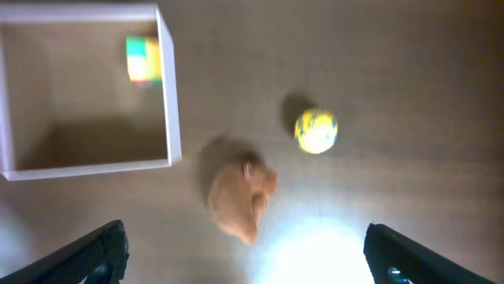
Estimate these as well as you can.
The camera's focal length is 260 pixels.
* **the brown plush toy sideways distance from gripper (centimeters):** 0.9 left
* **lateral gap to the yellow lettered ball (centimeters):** 9.6 right
